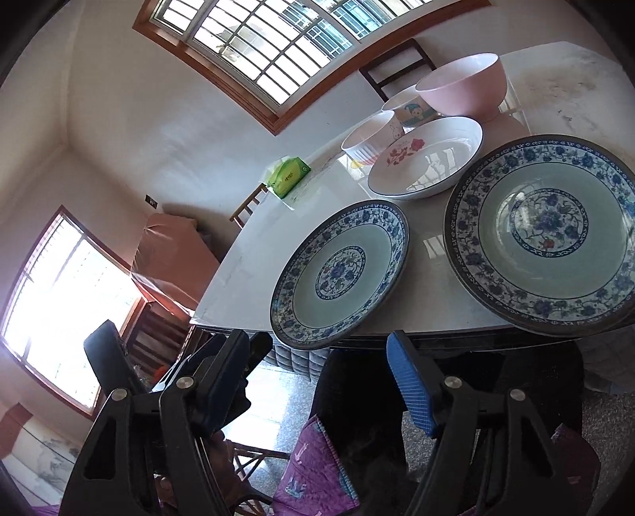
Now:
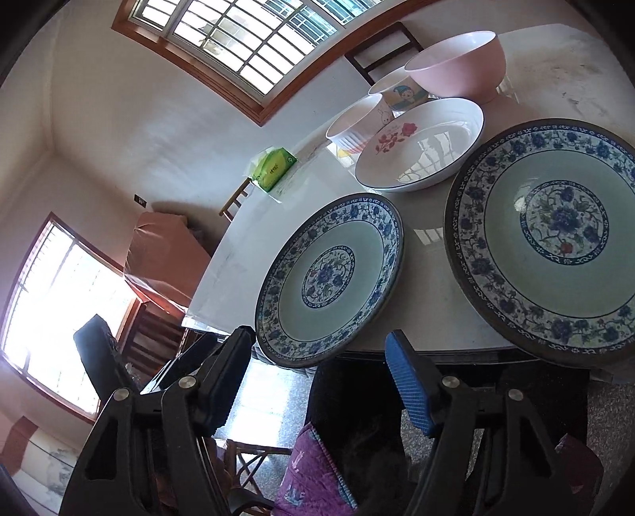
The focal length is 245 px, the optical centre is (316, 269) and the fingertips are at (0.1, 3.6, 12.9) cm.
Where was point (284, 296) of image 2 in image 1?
[298, 290]
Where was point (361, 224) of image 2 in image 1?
[372, 227]
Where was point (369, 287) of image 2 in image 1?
[377, 279]
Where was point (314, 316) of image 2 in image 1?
[327, 306]
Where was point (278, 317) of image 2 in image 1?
[292, 308]
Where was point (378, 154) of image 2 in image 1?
[389, 166]
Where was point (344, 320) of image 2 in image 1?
[355, 308]
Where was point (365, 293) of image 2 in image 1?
[374, 285]
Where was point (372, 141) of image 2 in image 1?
[384, 154]
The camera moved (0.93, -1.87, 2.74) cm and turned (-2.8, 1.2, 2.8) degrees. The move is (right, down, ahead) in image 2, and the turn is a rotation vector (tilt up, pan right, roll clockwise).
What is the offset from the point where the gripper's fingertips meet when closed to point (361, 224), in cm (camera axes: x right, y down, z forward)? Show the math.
Match in image 1: (372, 227)
Lens distortion: small
With the camera's turn undone = (372, 227) rotated by (2.8, -1.2, -2.8) degrees = (365, 212)
Shift in y = 212 - 224 = -12 px
Pixels from centre = 212 - 269 = -57 px
Depth = (focal length × move down - pixels from centre × move ahead) / shift = (245 × (-1.87) - (-57) × 2.74) / (-12) = (-458.15 - (-156.18)) / (-12) = -301.97 / (-12) = 25.2 cm
Right of the camera ≈ 4.8 cm
Down from the camera ≈ -4.7 cm
Offset = (right, down, depth) - fingertips = (4.8, -4.7, 25.2) - (0.1, 3.6, 12.9) = (4.7, -8.3, 12.3) cm
If I closed now, would that point be between the fingertips? no
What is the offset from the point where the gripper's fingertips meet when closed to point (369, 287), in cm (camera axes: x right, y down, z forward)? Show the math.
Match in image 1: (377, 279)
Lens distortion: small
With the camera's turn undone = (377, 279) rotated by (2.8, -1.2, -2.8) degrees = (372, 264)
Shift in y = 264 - 287 = -23 px
Pixels from centre = 264 - 269 = -5 px
Depth = (focal length × move down - pixels from centre × move ahead) / shift = (245 × (-1.87) - (-5) × 2.74) / (-23) = (-458.15 - (-13.7)) / (-23) = -444.45 / (-23) = 19.3 cm
Right of the camera = (x - centre x) × depth / focal length = (369 - 316) × 19.3 / 245 = 4.2 cm
Down from the camera = (y - centre y) × depth / focal length = (287 - 269) × 19.3 / 245 = 1.4 cm
Offset = (right, down, depth) - fingertips = (4.2, 1.4, 19.3) - (0.1, 3.6, 12.9) = (4.1, -2.2, 6.4) cm
If I closed now, would that point be between the fingertips? no
